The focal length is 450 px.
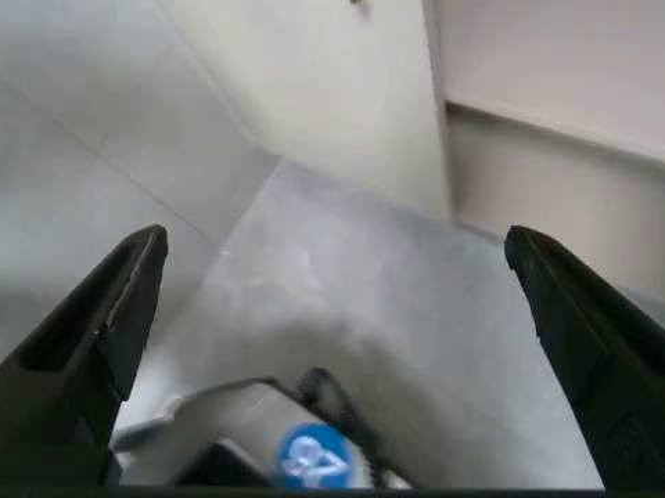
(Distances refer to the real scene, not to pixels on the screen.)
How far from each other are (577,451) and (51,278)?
2.763ft

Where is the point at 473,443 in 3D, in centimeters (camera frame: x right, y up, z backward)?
(22.1, -30.7, -72.3)

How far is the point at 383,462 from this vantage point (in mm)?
521

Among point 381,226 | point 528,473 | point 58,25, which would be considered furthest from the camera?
point 381,226

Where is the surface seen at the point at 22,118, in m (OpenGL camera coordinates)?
(-0.397, 0.168, -0.549)

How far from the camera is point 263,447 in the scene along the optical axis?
1.859ft

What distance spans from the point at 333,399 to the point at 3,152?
0.532m

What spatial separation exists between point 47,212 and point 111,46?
254 millimetres

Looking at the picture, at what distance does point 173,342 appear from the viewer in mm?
937

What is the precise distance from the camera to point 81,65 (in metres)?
0.576

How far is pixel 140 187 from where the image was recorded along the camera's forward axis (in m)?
0.738

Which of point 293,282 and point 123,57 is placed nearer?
point 123,57

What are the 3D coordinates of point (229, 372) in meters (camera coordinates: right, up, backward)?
(-0.204, -0.244, -0.877)

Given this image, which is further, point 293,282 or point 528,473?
point 293,282

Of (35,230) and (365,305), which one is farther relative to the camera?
(365,305)

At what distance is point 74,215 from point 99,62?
9.02 inches

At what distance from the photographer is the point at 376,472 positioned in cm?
51.1

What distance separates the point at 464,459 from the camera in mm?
718

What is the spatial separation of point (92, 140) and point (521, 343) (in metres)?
0.741

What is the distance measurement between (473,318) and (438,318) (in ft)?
0.189

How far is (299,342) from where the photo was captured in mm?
858

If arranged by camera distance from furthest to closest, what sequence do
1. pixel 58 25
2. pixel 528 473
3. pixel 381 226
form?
pixel 381 226 > pixel 528 473 > pixel 58 25

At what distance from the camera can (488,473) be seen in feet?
2.306
